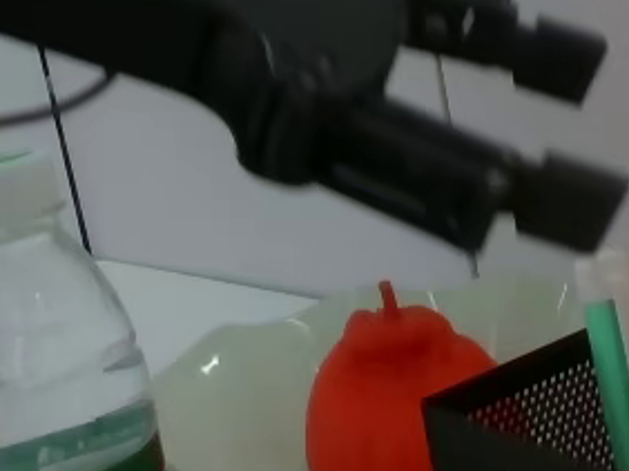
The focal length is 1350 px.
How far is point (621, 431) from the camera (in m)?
0.355
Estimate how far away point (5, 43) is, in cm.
96.7
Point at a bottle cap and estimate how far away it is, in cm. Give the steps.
Location: (7, 190)
Edge pixels: (2, 157), (16, 225)
Apparent span = √((16 - 2)² + (225 - 157)²) = 69 px
True span ≈ 2.1 cm
Depth = focal length × true span / apparent span = 1350 × 2.1 / 69 = 41.1 cm
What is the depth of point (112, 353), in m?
0.414
